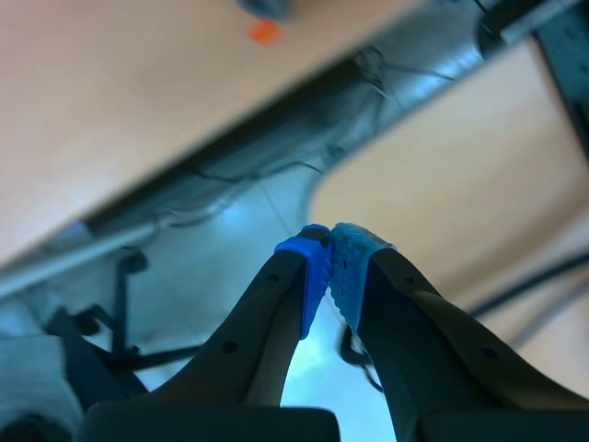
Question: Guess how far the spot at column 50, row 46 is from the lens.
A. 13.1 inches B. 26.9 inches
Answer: A

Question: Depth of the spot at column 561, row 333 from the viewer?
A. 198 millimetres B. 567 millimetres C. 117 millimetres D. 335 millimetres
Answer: D

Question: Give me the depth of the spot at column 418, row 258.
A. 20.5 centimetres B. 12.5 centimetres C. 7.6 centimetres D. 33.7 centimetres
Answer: D

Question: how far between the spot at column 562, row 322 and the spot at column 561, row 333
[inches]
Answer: 0.4 inches.

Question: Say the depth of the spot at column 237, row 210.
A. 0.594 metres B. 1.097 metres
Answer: B

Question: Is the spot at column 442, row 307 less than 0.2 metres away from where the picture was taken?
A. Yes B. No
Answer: A

